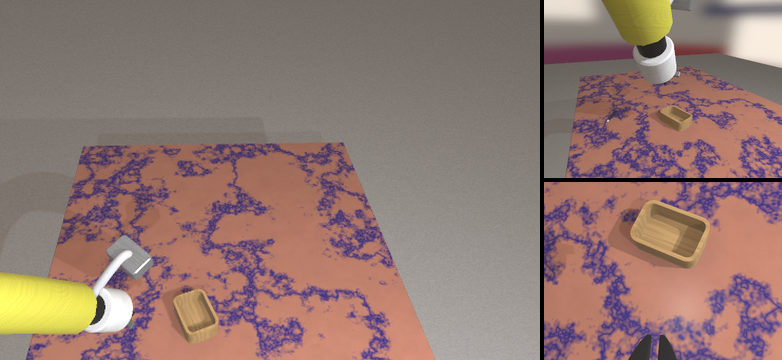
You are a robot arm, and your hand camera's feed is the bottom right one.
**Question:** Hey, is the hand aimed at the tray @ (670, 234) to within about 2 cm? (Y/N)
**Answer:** Y

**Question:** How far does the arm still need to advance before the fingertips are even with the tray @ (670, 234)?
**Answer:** 270 mm

